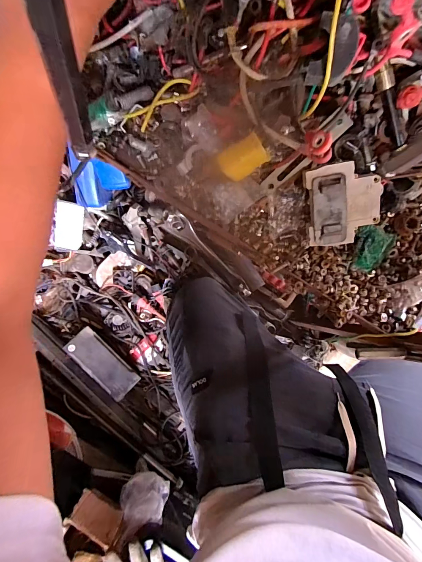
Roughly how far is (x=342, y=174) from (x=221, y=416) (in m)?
0.355

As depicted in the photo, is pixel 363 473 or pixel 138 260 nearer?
pixel 363 473

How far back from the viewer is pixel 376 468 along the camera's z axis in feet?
1.301

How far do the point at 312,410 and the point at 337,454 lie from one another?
0.062 metres

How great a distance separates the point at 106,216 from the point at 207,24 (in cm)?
50.1

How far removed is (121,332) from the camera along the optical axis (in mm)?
701

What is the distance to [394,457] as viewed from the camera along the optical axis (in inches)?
17.05

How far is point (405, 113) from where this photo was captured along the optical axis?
0.971 feet

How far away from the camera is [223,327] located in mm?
506

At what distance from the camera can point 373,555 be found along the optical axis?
29.0 cm

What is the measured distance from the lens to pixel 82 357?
2.112ft

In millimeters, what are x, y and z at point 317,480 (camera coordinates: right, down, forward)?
(145, 271, 414)

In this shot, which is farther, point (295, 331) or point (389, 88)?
point (295, 331)

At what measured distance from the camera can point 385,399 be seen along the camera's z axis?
1.600 ft

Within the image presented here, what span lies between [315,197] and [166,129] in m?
0.176

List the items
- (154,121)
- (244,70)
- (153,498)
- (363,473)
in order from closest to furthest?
(244,70), (154,121), (363,473), (153,498)

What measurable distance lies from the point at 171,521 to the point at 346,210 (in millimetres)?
606

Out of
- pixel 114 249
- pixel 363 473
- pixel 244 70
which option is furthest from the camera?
pixel 114 249

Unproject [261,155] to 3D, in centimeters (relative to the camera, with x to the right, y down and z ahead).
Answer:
(4.7, -11.7, 28.3)

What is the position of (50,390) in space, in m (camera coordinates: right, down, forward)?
(-0.352, 0.240, 0.667)

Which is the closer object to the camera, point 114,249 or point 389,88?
point 389,88

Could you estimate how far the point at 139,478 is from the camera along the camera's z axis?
58.2 cm

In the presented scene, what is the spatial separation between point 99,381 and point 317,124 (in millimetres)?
614
